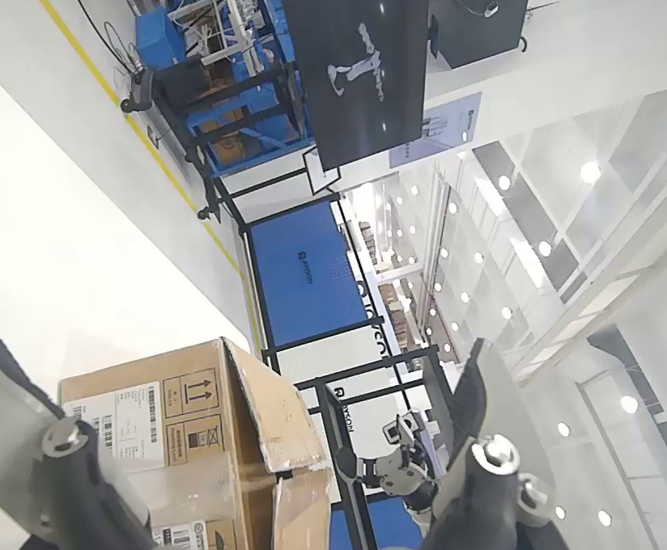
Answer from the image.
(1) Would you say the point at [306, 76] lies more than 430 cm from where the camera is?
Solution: No.
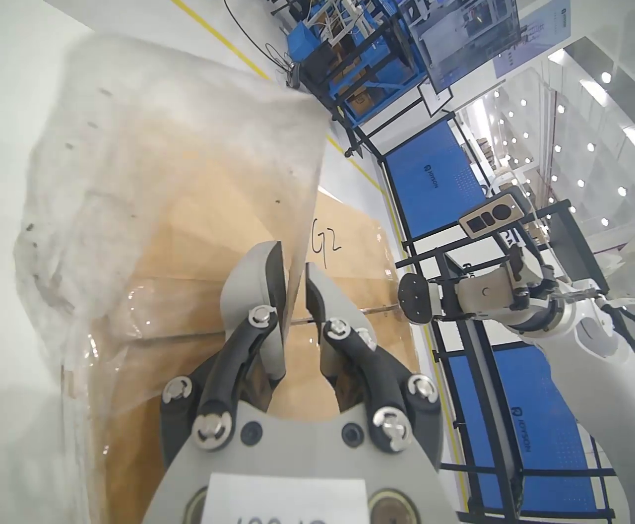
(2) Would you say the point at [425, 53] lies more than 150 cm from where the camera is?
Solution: Yes.
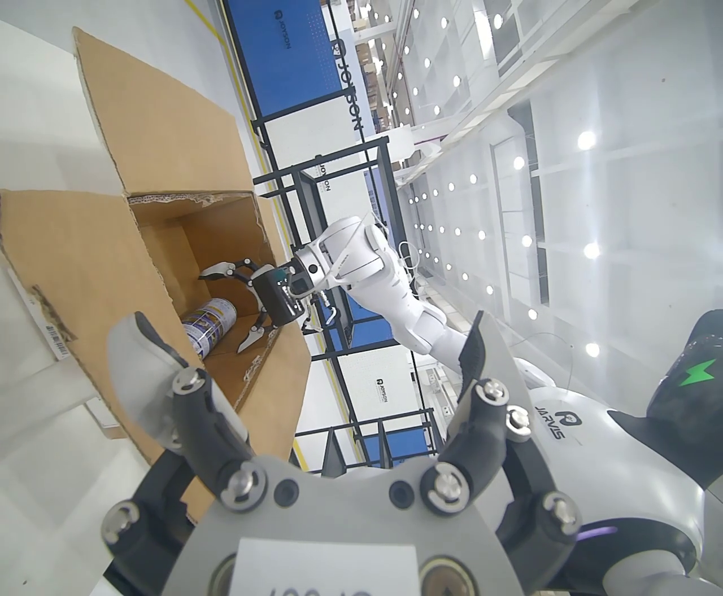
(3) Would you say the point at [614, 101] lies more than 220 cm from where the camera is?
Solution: Yes.
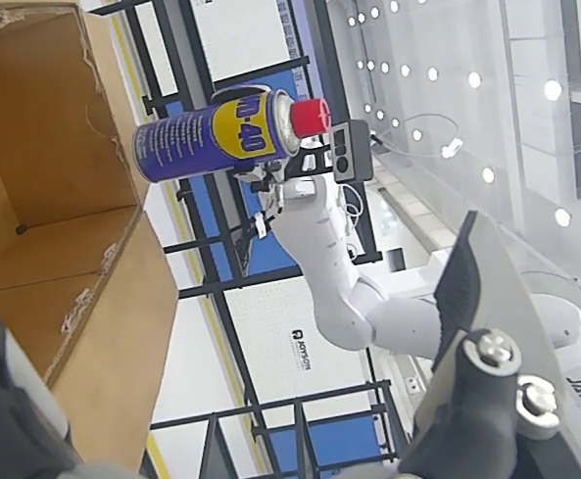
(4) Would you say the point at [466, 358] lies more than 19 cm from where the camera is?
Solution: No.
